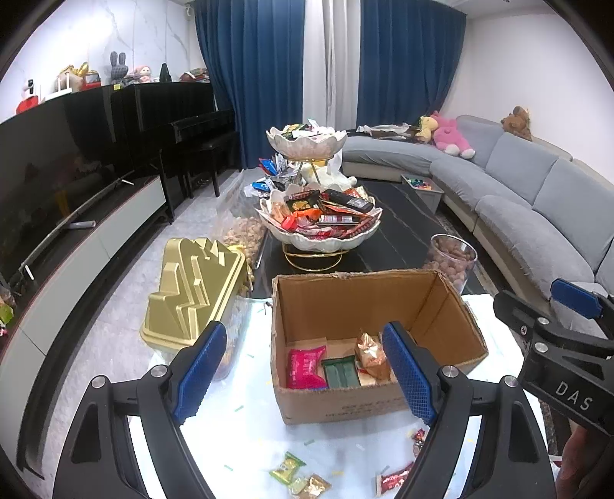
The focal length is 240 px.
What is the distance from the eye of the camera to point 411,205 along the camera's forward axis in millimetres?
815

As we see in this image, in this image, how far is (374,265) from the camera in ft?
1.780

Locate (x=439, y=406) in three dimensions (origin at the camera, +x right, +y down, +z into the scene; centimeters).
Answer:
(4.6, 5.0, 6.0)

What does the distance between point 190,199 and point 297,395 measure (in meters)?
2.086

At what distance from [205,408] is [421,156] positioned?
2.011 meters

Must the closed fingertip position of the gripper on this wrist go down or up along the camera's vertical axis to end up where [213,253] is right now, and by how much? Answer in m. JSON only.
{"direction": "up", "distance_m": 0.047}

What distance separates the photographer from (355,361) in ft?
1.061

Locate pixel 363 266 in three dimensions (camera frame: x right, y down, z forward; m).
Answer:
(0.138, 0.012, 0.543)

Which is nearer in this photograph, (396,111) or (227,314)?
(227,314)

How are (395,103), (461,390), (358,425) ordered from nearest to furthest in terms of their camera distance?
(461,390)
(358,425)
(395,103)

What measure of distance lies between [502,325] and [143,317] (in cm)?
129.6

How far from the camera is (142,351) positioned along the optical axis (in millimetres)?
754

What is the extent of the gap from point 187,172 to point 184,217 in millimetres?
478

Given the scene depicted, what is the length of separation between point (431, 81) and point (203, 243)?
9.305ft

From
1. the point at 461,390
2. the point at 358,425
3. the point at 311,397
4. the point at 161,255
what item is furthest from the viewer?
the point at 161,255

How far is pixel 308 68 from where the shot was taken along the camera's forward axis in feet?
5.905

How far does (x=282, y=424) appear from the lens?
271 millimetres

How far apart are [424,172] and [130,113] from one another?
2253 millimetres

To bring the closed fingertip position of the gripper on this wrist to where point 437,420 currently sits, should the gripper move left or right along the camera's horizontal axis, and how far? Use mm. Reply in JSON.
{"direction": "right", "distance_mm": 43}

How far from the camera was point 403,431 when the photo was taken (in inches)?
9.86

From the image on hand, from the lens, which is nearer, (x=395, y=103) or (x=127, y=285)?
(x=127, y=285)

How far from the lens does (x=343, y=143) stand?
501 mm

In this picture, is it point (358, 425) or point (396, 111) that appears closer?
point (358, 425)

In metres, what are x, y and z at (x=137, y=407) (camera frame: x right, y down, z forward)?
(-0.059, 0.053, 0.056)

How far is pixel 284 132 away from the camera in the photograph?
52.3 cm

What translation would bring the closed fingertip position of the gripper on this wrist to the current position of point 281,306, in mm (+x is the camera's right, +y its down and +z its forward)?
(-31, 28, 186)

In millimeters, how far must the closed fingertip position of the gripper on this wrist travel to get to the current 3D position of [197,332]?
200
